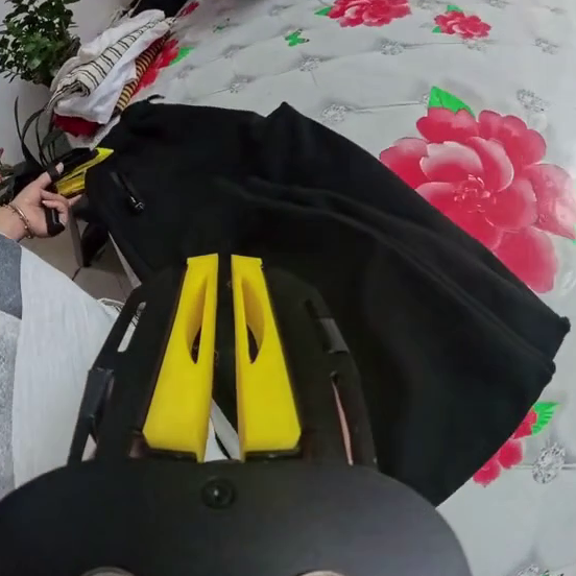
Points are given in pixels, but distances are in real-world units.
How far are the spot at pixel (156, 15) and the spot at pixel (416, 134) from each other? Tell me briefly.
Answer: The distance is about 80.6 centimeters.
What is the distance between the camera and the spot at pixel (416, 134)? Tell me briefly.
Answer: It's 30.0 centimeters away.
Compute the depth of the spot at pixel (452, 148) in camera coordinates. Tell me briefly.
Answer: Depth: 28.1 centimeters.
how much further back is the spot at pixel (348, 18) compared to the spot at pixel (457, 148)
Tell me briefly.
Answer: by 10.8 centimeters
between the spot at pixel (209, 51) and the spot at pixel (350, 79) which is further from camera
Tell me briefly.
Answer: The spot at pixel (209, 51) is further.
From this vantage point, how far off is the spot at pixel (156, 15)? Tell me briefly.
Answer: I'd say 54.5 centimeters.
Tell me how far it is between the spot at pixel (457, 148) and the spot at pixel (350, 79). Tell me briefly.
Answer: That's roughly 18.1 centimeters.
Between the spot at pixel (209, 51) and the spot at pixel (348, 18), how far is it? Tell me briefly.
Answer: Roughly 32.0 centimeters.
